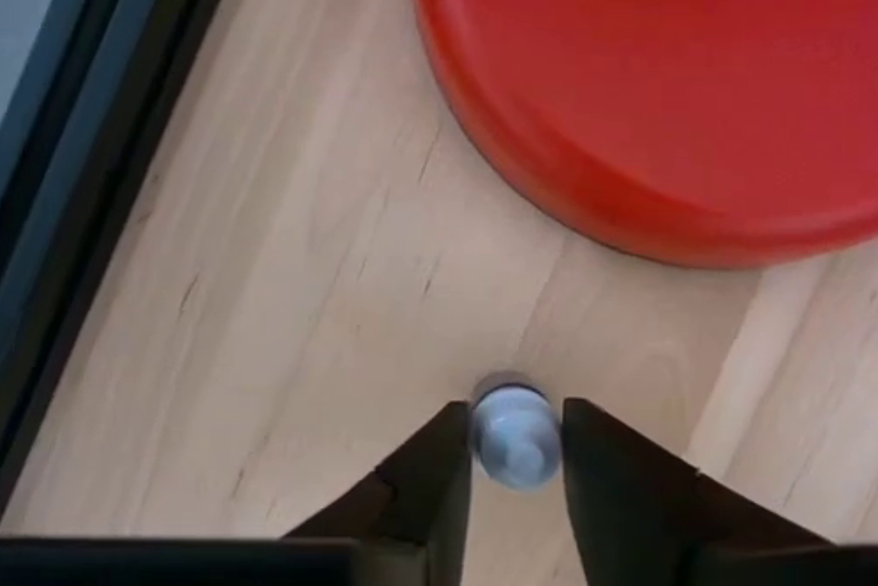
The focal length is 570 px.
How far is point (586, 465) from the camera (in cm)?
8.8
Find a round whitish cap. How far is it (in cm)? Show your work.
Location: (512, 413)
Edges: (516, 385), (516, 488)
Size in the image = 488 - 385 = 103 px
Actual size: about 1.9 cm
Distance = focal length * actual size / size in the image = 570 * 1.9 / 103 = 10.5 cm
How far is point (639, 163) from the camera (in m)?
0.108
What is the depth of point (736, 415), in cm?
13.3
